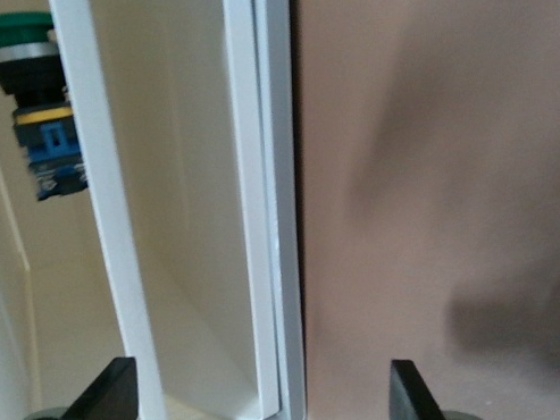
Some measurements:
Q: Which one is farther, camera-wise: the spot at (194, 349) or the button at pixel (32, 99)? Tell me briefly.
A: Probably the spot at (194, 349).
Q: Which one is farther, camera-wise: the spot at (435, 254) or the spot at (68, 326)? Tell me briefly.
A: Probably the spot at (68, 326).
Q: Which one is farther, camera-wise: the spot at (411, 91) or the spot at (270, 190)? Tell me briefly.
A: Probably the spot at (270, 190).
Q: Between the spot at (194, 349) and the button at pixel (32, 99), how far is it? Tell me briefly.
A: Somewhere around 213 millimeters.
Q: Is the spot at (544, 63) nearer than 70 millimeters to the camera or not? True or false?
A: False
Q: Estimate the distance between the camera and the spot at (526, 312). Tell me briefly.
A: Around 123 millimeters.
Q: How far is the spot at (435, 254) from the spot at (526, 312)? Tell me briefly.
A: ~35 millimeters
